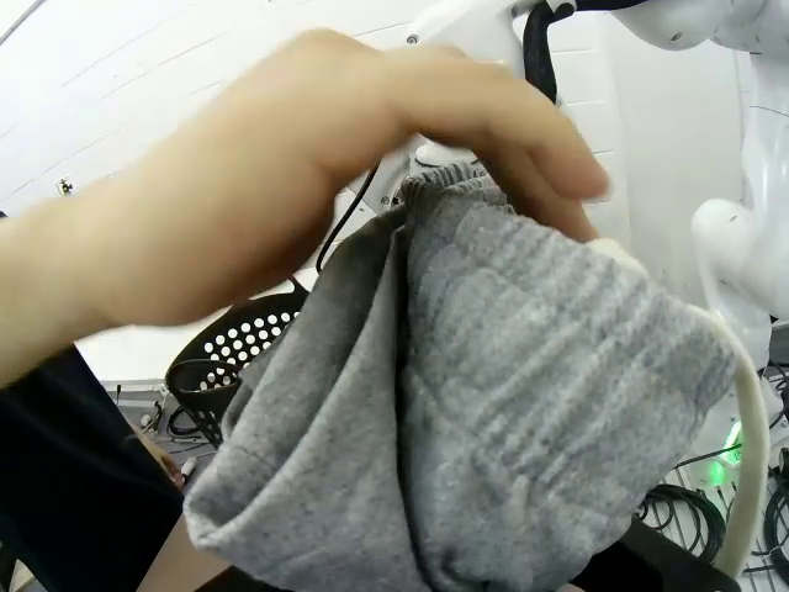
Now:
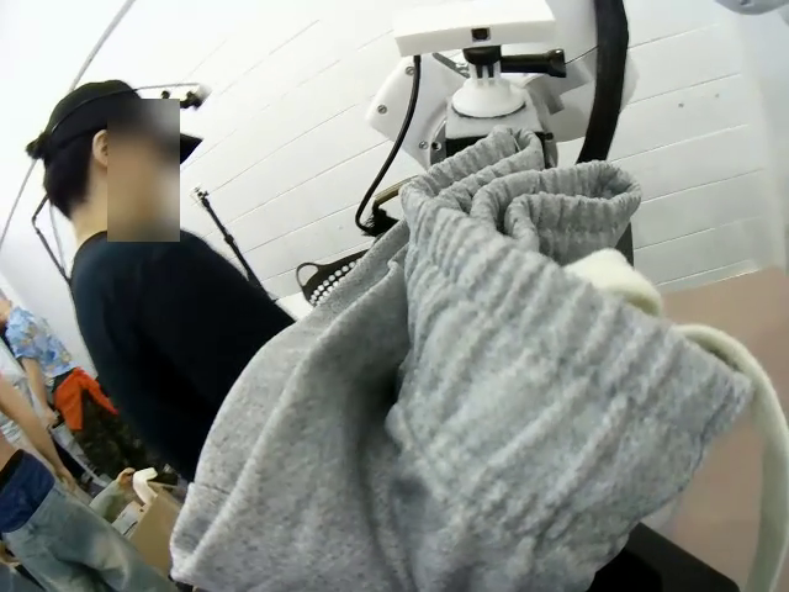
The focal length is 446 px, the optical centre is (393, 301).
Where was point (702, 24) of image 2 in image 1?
[576, 100]
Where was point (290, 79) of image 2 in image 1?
[172, 92]
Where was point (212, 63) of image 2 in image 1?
[110, 61]
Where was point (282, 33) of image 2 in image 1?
[177, 46]
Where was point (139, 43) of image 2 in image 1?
[56, 27]
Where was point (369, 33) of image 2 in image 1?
[251, 61]
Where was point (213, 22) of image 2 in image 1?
[122, 22]
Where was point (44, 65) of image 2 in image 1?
out of view
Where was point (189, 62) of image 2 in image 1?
[91, 55]
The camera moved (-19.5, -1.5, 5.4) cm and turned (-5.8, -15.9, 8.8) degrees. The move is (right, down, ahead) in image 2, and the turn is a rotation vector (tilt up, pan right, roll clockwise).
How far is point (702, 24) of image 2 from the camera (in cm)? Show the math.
In image 1: (576, 100)
Lens distortion: too large to triangulate
Depth ≈ 109.4 cm
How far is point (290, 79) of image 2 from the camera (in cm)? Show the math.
In image 1: (172, 92)
Lens distortion: too large to triangulate
Depth ≈ 171.4 cm
